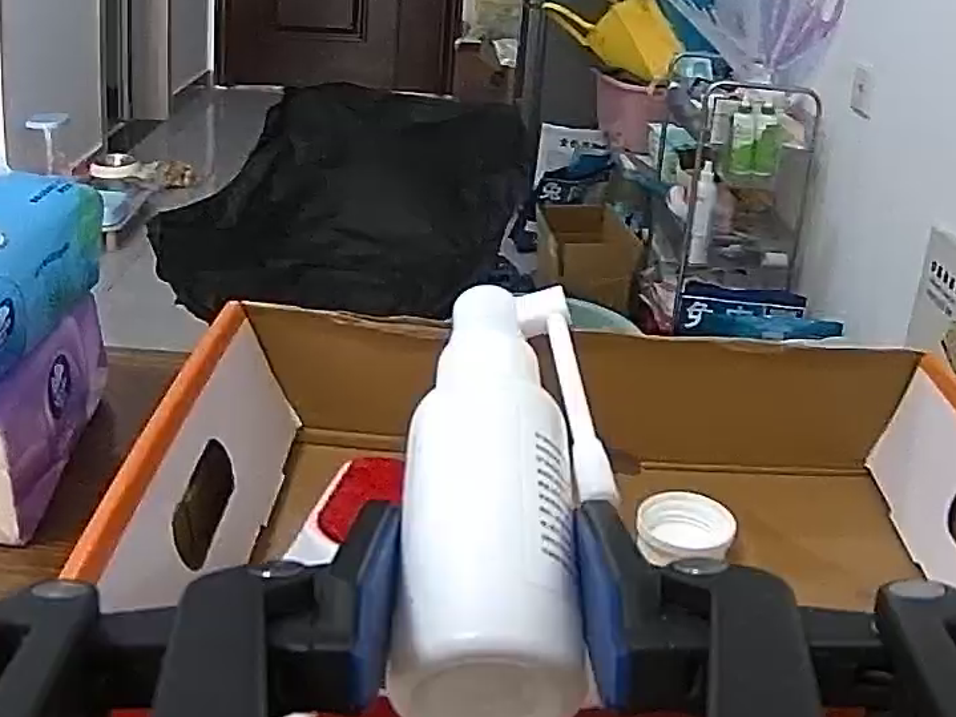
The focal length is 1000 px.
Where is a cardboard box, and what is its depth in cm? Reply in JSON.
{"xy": [588, 254], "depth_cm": 222.2}
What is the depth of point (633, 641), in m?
0.098
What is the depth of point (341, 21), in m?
4.538
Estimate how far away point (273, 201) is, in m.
1.677
